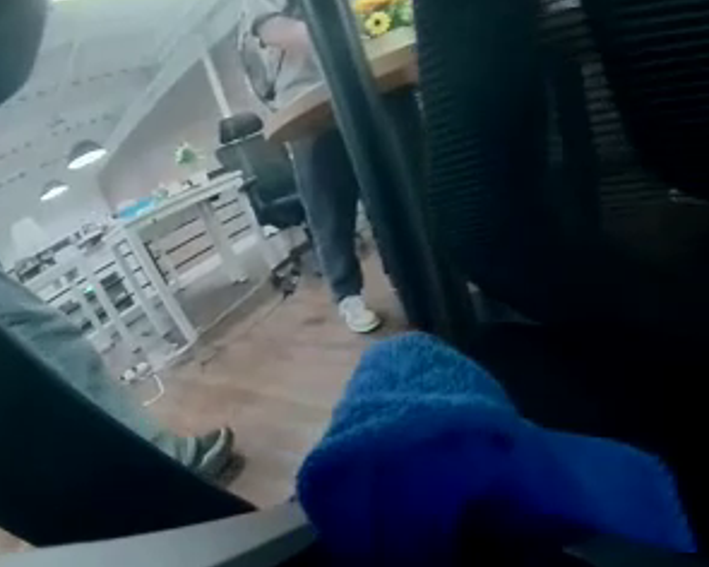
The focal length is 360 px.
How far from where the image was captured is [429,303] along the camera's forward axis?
0.400 metres

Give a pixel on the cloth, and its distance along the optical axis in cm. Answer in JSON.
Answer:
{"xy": [467, 452], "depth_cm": 7.3}

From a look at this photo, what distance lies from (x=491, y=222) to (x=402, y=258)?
227 mm

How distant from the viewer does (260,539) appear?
6.9cm

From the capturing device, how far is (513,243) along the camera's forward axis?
0.531ft

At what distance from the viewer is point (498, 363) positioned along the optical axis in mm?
182

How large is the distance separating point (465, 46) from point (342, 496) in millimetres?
149

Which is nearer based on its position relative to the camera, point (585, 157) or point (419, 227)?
point (585, 157)

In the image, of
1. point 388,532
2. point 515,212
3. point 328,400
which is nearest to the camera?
point 388,532

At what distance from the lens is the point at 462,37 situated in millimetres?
117

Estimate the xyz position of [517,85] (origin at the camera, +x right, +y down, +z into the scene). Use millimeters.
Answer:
(57, -73, 116)

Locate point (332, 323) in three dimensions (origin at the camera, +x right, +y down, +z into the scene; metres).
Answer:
(-0.093, 0.165, 1.525)

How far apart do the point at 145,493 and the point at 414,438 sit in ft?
0.363

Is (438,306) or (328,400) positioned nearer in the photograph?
(438,306)

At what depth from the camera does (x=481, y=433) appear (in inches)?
2.88

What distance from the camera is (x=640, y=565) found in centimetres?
4.4

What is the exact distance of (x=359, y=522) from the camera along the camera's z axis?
0.073 meters

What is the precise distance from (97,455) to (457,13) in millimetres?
199
